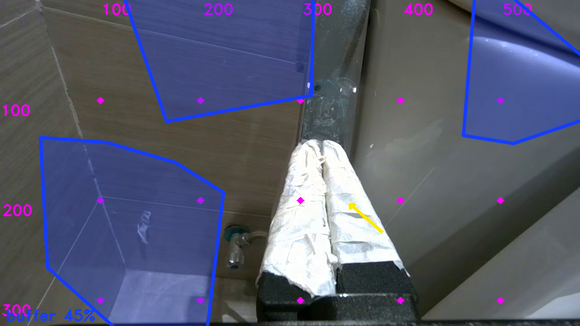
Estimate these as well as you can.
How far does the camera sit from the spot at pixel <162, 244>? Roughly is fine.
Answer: 62 cm
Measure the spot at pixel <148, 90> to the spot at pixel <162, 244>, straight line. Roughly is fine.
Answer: 36 cm
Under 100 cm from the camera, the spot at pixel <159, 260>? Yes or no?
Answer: yes
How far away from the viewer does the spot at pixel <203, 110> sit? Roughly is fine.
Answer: 41 cm
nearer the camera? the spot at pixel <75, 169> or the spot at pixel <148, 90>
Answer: the spot at pixel <148, 90>
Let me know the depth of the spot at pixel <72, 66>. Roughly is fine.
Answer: 37 cm
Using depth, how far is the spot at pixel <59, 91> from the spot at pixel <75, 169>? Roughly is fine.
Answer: 13 cm
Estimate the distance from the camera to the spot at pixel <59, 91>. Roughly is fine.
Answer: 39 cm
